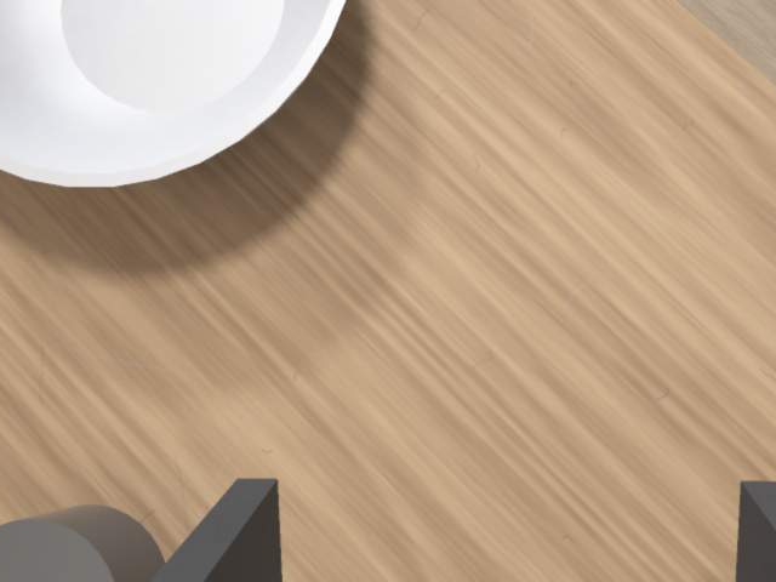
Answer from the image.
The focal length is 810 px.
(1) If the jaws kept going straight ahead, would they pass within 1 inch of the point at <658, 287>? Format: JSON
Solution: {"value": false}
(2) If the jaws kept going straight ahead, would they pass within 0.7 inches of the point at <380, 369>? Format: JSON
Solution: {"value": false}
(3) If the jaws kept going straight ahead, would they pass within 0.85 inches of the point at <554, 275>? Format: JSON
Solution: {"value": false}
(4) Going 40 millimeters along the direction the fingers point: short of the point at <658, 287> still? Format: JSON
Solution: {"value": true}
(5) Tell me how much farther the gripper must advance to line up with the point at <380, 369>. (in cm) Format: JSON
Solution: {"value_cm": 6}
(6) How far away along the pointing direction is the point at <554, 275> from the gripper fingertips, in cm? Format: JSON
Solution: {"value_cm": 6}
